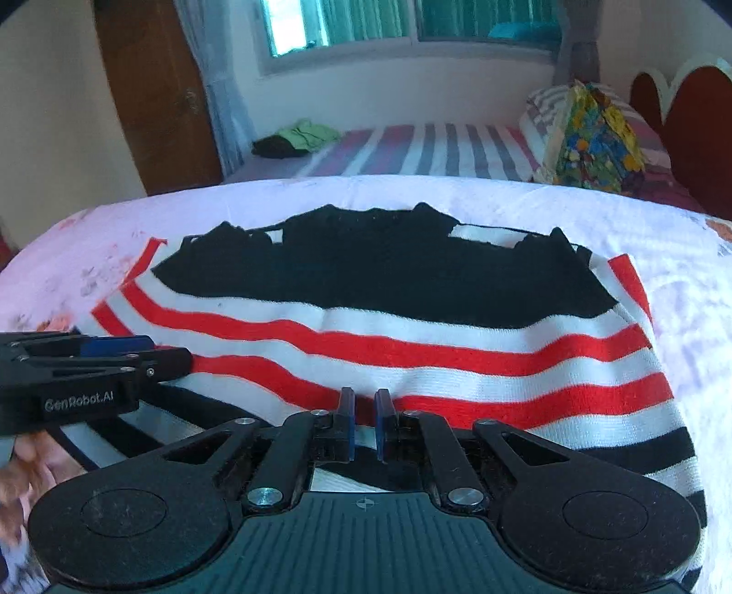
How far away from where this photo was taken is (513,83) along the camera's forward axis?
1.296 metres

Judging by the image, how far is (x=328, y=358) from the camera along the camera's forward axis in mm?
181

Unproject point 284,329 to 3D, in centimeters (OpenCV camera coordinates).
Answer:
(-4.5, 0.7, 19.5)

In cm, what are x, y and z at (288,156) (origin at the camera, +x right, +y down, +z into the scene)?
(-33.3, -73.0, 139.1)

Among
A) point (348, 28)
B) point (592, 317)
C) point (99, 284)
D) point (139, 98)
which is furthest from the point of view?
point (139, 98)

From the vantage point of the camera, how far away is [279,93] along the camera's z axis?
1.574 meters

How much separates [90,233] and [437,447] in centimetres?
69.6

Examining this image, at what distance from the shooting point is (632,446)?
0.389ft

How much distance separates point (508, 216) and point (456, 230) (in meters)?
0.074

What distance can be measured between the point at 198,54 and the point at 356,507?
84.88 inches

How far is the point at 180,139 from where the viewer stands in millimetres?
1844

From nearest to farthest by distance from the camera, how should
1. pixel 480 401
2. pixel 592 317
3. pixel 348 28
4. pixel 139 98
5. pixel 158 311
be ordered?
pixel 480 401
pixel 592 317
pixel 158 311
pixel 348 28
pixel 139 98

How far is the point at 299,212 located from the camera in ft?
1.190

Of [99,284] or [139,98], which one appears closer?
[99,284]

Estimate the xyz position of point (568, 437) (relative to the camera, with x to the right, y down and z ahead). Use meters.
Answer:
(0.095, 0.056, 0.130)

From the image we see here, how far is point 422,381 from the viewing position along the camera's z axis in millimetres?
168

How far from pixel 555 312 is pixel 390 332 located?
10.6 cm

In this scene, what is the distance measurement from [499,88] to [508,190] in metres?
1.510

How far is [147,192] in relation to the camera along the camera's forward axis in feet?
7.222

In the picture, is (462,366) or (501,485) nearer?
(501,485)

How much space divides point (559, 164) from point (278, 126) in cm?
150.6

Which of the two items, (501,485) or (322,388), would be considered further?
(322,388)

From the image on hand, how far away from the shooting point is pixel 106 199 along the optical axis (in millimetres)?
1970
